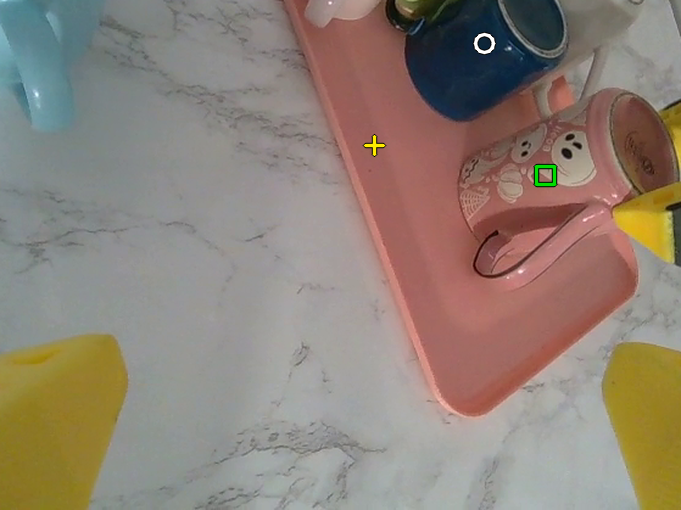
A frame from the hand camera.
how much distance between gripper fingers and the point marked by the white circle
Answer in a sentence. From the fingertips, the distance to the point marked by the white circle comes to 26.8 cm.
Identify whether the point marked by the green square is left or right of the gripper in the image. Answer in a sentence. From the hand's current position, the point marked by the green square is to the right.
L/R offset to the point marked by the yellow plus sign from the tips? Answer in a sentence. To line the gripper up with the point marked by the yellow plus sign, it needs to move 0.5 cm to the right.
